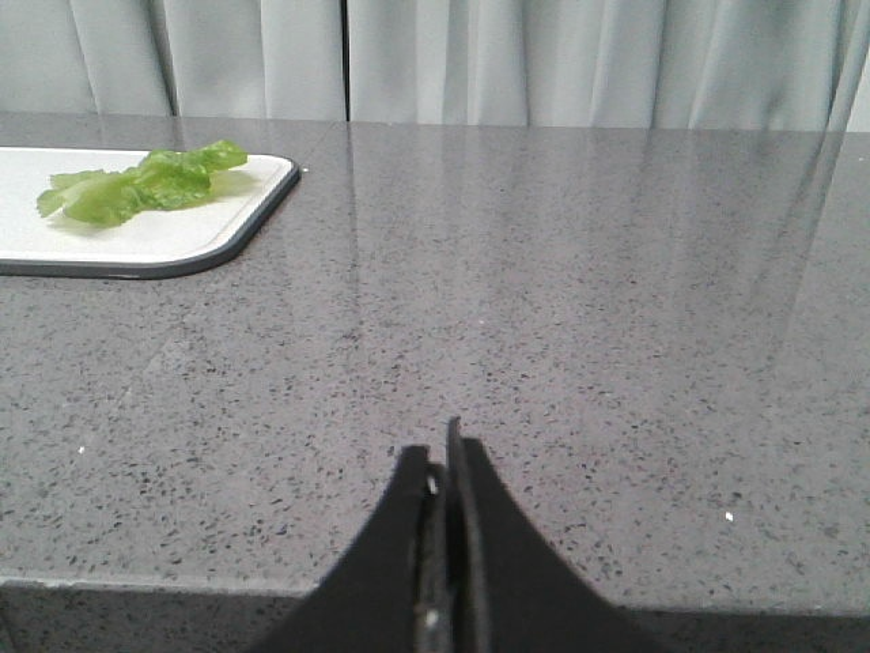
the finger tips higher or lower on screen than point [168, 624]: Higher.
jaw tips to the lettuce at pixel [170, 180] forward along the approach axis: 36.3 centimetres.
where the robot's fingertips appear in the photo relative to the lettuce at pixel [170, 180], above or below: Below.
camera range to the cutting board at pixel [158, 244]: 39.8 centimetres.
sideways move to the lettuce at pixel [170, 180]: Left 18.4 centimetres.
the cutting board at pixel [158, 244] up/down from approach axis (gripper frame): Down 3.2 centimetres.
